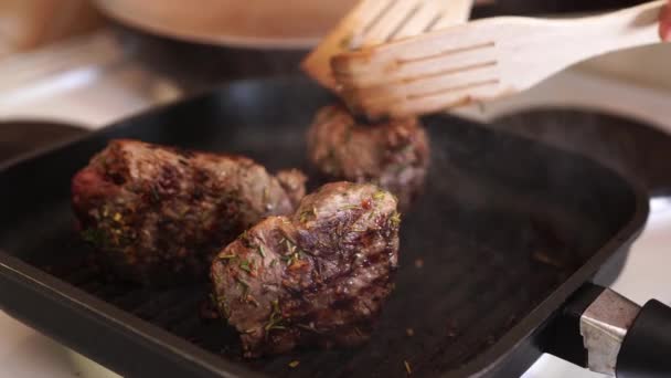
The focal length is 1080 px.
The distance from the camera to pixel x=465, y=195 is 22.5 inches.
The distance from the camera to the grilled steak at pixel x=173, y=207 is 18.8 inches.
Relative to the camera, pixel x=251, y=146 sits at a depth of 24.1 inches.
